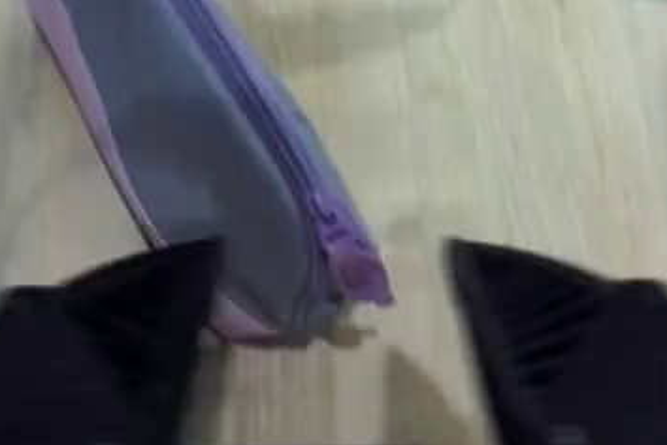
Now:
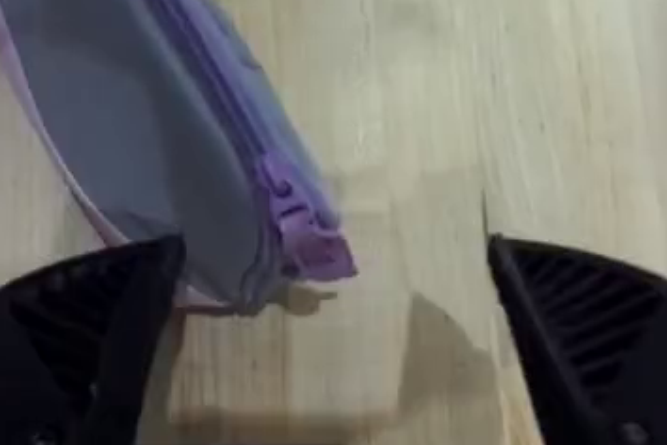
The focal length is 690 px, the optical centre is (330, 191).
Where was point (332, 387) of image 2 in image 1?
[377, 418]
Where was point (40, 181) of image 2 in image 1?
[122, 235]
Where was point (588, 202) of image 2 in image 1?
[609, 252]
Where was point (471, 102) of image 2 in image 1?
[496, 164]
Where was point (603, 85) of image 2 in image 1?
[616, 148]
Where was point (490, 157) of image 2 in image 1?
[515, 212]
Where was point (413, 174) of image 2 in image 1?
[445, 227]
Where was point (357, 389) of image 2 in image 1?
[400, 421]
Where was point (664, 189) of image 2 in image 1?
out of view
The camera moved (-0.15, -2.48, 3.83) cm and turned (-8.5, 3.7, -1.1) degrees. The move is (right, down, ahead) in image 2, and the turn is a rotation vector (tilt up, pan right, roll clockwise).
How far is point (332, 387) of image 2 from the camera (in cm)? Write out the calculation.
In image 1: (377, 418)
Lens distortion: small
Without the rotation = (377, 418) rotated by (8.5, -3.7, 1.1) degrees = (328, 309)
Parallax in y = 309 - 387 = -78 px
Pixels from centre = 309 - 191 = 118 px
Depth = (focal length * move down - pixels from centre * move ahead) / parallax = (690 * (-2.48) - 118 * 3.83) / (-78) = (-1711.2 - 451.94) / (-78) = -2163.14 / (-78) = 27.7 cm
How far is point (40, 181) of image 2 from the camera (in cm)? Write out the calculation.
In image 1: (122, 235)
Lens distortion: small
Without the rotation = (122, 235) rotated by (8.5, -3.7, 1.1) degrees = (72, 128)
Parallax in y = 128 - 181 = -53 px
Pixels from centre = 128 - 191 = -63 px
Depth = (focal length * move down - pixels from centre * move ahead) / parallax = (690 * (-2.48) - (-63) * 3.83) / (-53) = (-1711.2 - (-241.29)) / (-53) = -1469.91 / (-53) = 27.7 cm
